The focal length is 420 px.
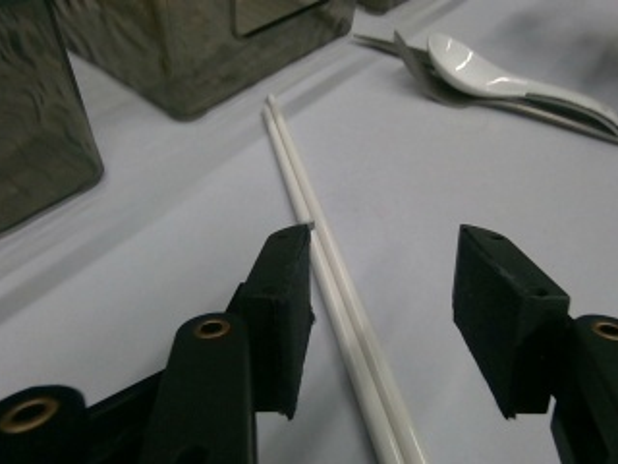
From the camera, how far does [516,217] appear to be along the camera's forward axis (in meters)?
0.199

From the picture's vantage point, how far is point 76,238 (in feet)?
0.545

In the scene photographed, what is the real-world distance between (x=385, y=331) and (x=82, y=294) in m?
0.108

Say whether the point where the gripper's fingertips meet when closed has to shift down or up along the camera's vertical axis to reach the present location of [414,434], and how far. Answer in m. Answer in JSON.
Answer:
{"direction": "down", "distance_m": 0.059}

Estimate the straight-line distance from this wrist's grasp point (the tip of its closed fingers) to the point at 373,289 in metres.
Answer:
0.056

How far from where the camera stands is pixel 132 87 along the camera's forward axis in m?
0.218

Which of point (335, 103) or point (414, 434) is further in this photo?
point (335, 103)

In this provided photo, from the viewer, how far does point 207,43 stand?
19.1 centimetres

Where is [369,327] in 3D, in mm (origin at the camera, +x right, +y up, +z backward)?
(23, -36, -155)

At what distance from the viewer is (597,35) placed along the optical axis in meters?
0.339

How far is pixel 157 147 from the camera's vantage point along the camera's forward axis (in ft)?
0.655

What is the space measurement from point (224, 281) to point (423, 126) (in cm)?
14.3

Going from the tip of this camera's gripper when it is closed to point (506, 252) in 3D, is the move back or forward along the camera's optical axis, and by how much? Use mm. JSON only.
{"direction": "back", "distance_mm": 30}

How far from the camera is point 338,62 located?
0.857ft

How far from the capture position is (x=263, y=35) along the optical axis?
0.217 metres

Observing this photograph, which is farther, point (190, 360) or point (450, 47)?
point (450, 47)

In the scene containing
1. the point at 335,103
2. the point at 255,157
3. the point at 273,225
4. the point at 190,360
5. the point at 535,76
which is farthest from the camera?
the point at 535,76

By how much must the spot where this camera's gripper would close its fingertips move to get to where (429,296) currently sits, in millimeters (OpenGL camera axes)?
(29, -19, -54)

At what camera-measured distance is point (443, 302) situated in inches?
6.51

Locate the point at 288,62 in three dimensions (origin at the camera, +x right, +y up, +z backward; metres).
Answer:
(-0.011, 0.099, -0.248)

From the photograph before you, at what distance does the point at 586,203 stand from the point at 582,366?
0.617 feet

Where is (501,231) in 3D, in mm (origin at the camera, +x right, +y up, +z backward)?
(92, 0, -192)

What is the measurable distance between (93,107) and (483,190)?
197mm

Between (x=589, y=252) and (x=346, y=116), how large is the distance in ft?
0.465

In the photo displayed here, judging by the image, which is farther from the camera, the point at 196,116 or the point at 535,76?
the point at 535,76

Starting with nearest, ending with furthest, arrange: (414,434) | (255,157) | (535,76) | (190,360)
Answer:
(190,360) → (414,434) → (255,157) → (535,76)

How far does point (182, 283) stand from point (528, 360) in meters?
0.123
